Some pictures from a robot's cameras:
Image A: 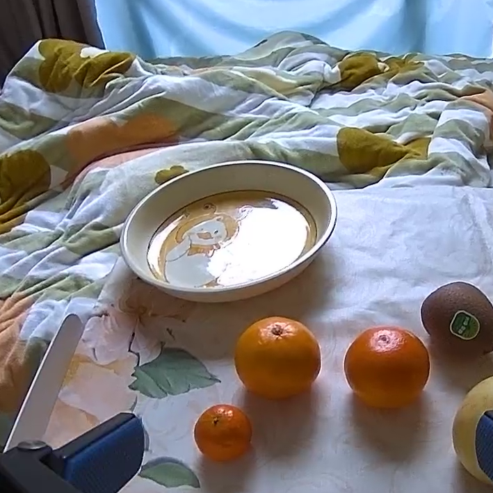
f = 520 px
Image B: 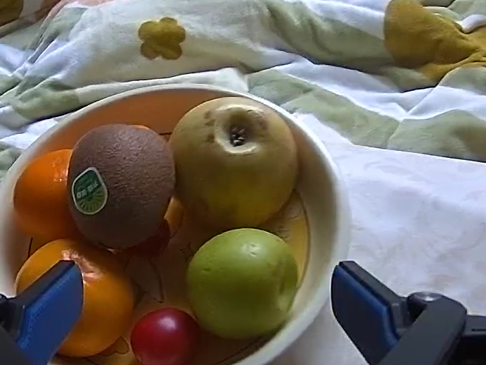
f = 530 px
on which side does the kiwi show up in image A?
right
